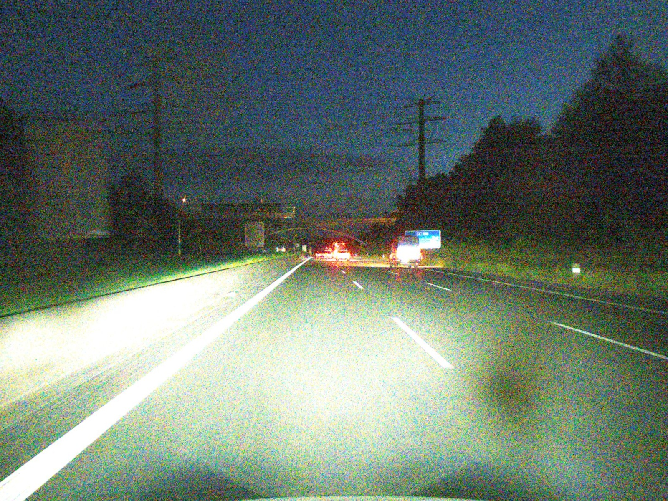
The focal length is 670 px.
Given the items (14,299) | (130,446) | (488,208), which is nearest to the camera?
(130,446)

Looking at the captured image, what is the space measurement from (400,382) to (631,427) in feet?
8.68

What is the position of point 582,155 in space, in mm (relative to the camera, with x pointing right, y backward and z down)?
(17620, -47837, -6433)

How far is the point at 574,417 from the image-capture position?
6.33 meters

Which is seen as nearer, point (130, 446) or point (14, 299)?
point (130, 446)

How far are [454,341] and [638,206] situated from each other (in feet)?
95.7

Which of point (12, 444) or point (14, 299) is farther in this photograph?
point (14, 299)

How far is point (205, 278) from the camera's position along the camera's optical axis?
1869cm

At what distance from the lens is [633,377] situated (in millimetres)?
8405

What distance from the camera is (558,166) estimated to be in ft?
194

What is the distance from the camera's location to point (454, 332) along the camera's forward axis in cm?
1274

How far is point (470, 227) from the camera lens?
7651cm

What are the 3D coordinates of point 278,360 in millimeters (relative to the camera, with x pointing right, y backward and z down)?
(-762, -9256, 1446)

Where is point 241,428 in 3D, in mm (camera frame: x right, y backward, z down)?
(-796, -5817, 1464)

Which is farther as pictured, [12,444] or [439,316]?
[439,316]

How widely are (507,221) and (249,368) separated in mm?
51510

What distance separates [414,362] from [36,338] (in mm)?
4832

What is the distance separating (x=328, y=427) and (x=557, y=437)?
6.30ft

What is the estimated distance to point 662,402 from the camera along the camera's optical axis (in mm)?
7003

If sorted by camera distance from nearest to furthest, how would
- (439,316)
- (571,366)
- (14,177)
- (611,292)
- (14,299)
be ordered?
(14,299), (571,366), (439,316), (611,292), (14,177)

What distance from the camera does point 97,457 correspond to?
495cm

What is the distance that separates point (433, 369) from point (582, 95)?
1734 inches

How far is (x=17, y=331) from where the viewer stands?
7071 mm
